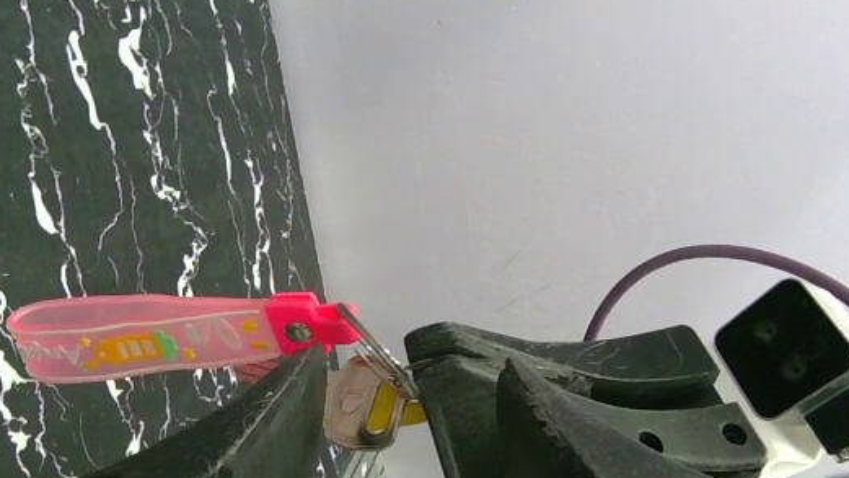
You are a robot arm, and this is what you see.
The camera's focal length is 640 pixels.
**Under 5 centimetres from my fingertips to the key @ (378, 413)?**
yep

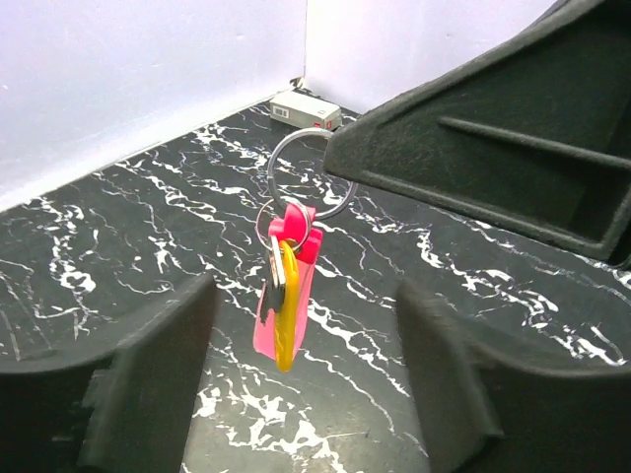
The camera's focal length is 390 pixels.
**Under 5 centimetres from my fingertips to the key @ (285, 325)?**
yep

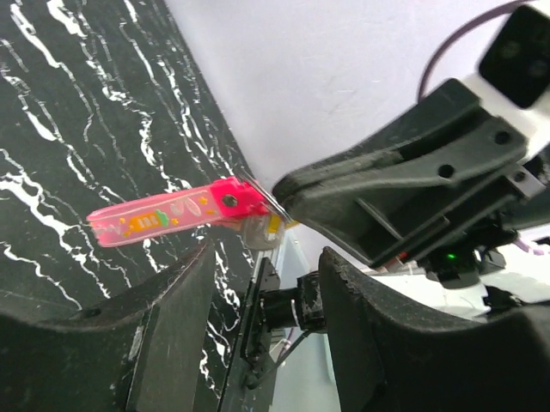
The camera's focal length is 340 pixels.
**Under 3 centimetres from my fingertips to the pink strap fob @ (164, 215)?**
nope

